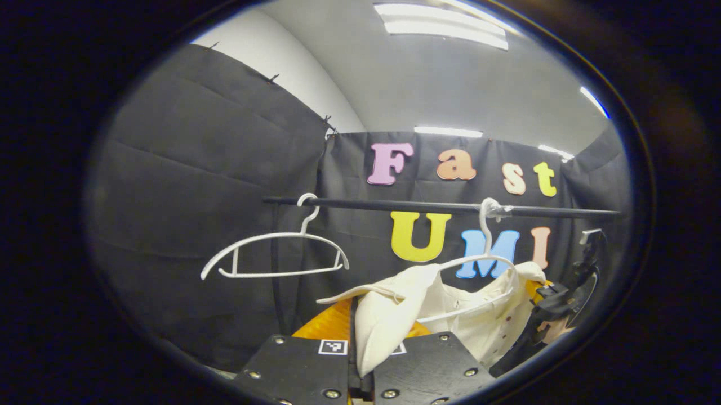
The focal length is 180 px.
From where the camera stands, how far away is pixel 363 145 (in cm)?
130.6

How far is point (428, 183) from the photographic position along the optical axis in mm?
1024

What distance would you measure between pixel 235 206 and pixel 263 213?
0.177 m

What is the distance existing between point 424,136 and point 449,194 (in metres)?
0.543

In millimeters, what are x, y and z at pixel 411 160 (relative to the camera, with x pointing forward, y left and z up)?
(1120, -336, 338)

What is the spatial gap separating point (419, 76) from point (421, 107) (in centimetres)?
67.4

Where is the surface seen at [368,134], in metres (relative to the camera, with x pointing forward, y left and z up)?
(1.341, -0.066, 0.647)

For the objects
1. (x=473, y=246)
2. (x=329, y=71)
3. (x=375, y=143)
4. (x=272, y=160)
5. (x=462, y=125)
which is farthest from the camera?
(x=462, y=125)

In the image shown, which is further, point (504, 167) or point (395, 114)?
point (395, 114)

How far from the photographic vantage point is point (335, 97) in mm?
2122

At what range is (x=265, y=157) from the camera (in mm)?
902

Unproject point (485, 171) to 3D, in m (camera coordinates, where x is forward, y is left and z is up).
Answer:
(0.905, -0.775, 0.239)

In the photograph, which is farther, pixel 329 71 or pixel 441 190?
pixel 329 71

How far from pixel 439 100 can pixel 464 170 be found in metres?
1.951

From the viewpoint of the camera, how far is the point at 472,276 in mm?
698

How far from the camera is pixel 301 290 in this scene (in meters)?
0.882

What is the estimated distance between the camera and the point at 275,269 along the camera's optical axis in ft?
1.534

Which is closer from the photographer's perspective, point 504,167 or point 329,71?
point 504,167

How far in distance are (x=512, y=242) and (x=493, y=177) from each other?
46.1 cm

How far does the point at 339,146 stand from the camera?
1.373 m

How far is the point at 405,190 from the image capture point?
1.057 m

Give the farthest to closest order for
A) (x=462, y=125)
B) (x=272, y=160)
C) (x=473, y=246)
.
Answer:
(x=462, y=125), (x=272, y=160), (x=473, y=246)

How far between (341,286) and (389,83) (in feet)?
9.054
